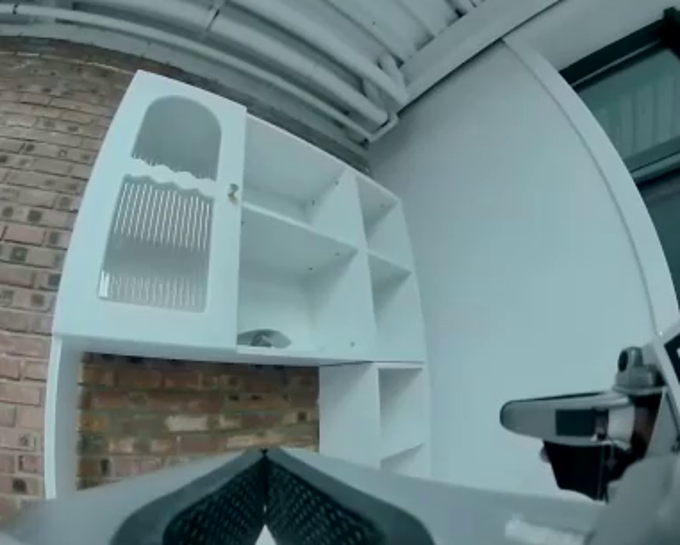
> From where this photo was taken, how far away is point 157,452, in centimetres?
approximately 48.3 cm
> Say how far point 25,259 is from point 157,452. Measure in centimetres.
approximately 62.7 cm
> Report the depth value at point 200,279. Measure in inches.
approximately 16.8 in
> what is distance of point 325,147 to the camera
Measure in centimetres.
approximately 148.7 cm
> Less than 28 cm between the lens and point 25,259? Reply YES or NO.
NO
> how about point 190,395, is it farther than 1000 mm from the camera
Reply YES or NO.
NO
